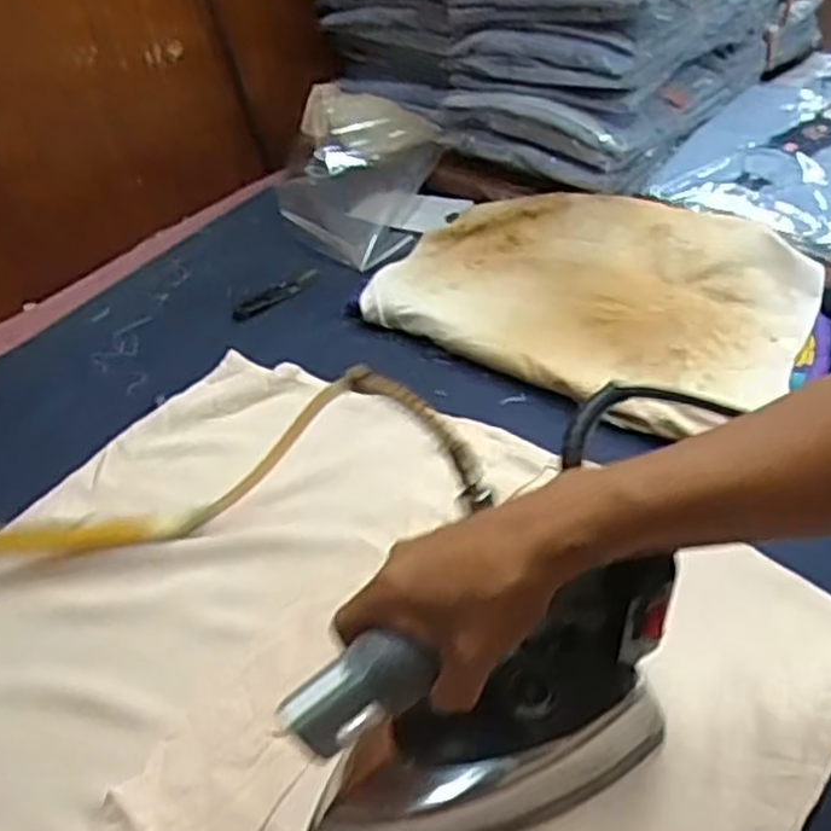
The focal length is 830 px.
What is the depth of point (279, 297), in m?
0.81
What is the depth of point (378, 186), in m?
0.90
